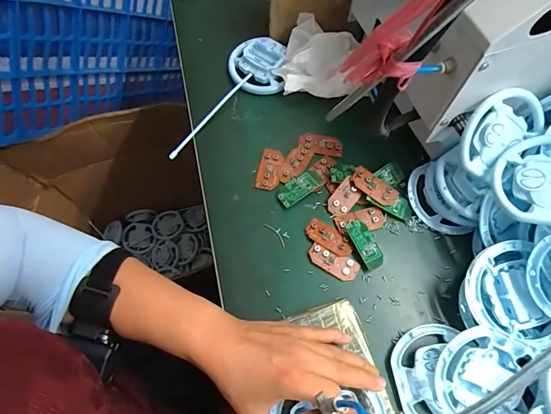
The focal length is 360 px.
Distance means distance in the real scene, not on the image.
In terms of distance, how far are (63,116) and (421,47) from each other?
738 millimetres

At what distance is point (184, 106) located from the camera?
756 mm

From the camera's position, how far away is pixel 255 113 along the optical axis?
526 mm

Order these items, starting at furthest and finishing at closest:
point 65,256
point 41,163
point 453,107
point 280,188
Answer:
point 41,163, point 280,188, point 453,107, point 65,256

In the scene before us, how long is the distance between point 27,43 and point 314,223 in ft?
1.893

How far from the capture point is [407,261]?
442mm

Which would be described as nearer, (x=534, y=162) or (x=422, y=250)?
(x=534, y=162)

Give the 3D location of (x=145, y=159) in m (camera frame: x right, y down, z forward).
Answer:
(-0.330, -0.121, 0.928)

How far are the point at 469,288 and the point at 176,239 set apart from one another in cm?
93.0

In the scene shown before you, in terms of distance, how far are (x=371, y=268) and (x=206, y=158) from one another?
0.253 m

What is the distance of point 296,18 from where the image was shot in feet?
1.803

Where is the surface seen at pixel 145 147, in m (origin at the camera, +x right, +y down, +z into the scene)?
(-0.316, -0.145, 0.886)

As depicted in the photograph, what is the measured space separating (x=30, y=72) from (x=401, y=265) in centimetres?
69.0

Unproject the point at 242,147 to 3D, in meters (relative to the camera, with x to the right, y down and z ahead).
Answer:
(-0.045, -0.081, 0.499)

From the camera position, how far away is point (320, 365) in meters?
0.317

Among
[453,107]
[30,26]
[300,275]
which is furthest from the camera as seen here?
[30,26]

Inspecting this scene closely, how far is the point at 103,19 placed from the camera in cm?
71.8

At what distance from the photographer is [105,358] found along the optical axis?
0.305 metres

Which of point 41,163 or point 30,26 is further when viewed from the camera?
point 41,163

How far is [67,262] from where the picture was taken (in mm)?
320

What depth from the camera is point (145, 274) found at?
34.0cm

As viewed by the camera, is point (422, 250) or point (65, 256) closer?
point (65, 256)

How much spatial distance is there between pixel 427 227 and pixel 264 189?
0.212m
